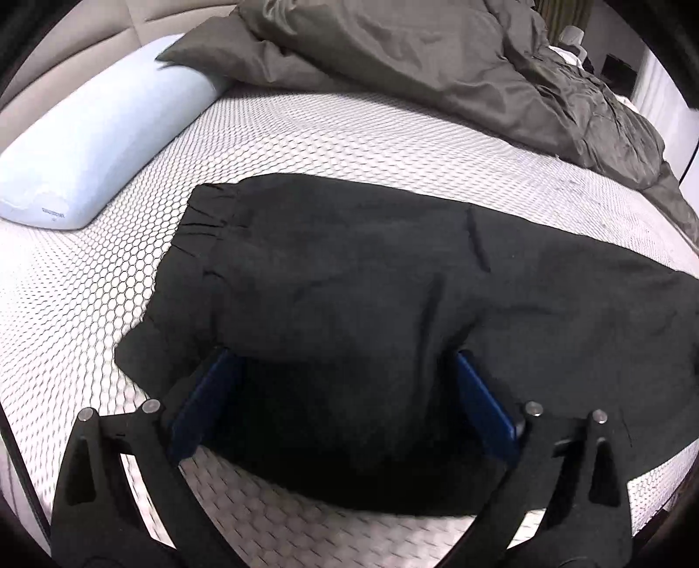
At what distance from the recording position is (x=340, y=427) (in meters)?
0.108

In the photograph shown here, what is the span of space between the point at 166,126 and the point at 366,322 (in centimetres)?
41.1

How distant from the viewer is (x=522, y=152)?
335 mm

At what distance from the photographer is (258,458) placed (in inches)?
3.93

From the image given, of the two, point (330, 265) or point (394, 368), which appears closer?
point (394, 368)

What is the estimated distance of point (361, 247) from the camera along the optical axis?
16.5 centimetres

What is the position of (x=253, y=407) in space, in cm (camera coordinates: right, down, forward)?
(-4.2, 6.2, 11.2)

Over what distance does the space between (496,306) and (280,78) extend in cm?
47.7

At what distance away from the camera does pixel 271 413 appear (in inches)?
4.35

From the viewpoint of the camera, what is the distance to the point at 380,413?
110mm

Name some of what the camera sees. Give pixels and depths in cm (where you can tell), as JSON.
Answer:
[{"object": "black pants", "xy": [393, 284], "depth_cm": 15.1}, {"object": "mattress", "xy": [306, 144]}, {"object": "rumpled grey duvet", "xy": [437, 57], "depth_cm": 31.7}, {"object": "pale blue pillow", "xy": [92, 144]}]

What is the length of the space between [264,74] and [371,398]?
20.00 inches

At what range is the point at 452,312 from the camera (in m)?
0.139

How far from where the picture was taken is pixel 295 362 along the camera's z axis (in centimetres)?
12.5

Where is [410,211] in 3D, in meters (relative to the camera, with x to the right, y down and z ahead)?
(0.048, -0.045, 0.186)

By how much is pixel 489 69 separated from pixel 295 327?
52.7 cm

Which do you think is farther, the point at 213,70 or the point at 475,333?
the point at 213,70

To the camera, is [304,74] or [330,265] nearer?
[330,265]
